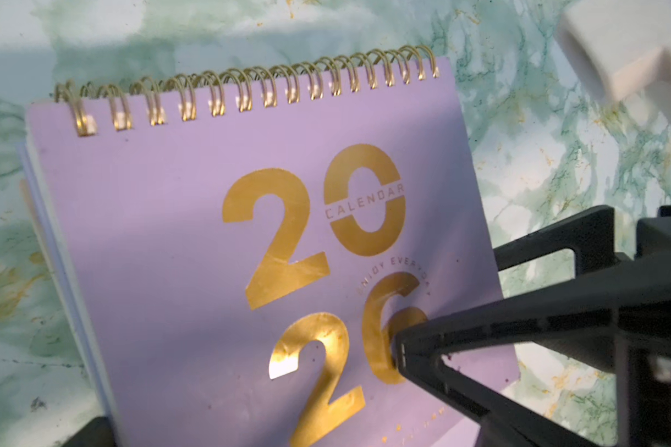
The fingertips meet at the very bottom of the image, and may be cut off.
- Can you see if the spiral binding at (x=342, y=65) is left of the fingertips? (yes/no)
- No.
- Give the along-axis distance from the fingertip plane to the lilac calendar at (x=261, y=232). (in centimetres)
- Looking down the gripper's axis, the fingertips are behind the lilac calendar at (x=261, y=232) by 3.4 centimetres.
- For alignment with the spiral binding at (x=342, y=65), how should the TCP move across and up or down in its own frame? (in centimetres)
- To line the gripper up with the spiral binding at (x=342, y=65) in its own frame, it should move 1.9 centimetres right and 7.7 centimetres up.
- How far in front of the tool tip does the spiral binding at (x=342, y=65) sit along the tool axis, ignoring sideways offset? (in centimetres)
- To be level with the spiral binding at (x=342, y=65), the gripper must still advance 7.7 centimetres.
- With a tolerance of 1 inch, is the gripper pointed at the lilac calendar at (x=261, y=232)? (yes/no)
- No.
